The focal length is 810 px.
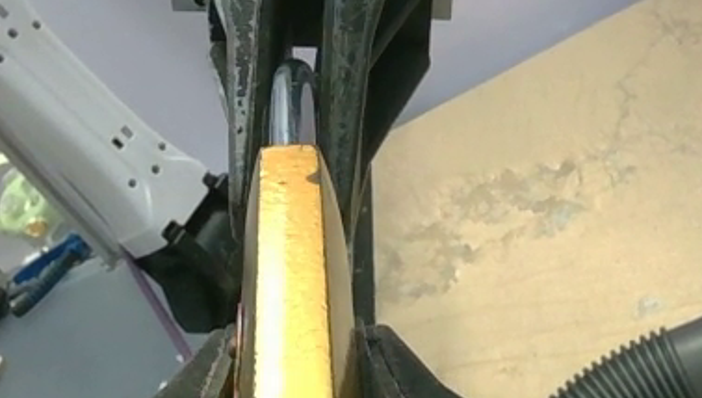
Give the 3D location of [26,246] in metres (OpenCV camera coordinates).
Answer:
(-0.449, 0.065, 1.098)

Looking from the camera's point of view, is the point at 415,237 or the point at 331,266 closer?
the point at 331,266

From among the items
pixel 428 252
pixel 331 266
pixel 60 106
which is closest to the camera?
pixel 331 266

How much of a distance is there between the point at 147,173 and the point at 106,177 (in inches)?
1.05

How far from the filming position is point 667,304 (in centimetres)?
47.0

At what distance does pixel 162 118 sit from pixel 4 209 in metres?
0.30

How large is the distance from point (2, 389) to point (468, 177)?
21.10 inches

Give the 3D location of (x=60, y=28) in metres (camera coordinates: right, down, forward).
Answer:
(-0.299, -0.174, 0.803)

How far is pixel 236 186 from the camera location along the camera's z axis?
168 millimetres

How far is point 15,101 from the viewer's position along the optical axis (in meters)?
0.47

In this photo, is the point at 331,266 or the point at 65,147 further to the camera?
the point at 65,147

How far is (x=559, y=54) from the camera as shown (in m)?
0.73

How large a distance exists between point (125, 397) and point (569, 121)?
1.437 feet

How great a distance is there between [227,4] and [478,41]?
642 mm

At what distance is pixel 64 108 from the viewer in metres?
0.48

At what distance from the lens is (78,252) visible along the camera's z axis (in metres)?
0.98

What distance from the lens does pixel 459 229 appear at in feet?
2.06

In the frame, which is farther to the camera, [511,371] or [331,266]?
[511,371]

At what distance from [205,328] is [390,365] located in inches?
18.40

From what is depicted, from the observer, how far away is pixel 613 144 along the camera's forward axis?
0.60 metres

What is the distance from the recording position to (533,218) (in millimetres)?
590

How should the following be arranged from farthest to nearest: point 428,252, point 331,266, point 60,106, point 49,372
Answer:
point 49,372 → point 428,252 → point 60,106 → point 331,266

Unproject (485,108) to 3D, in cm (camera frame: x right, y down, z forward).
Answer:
(12.2, -8.3, 74.0)
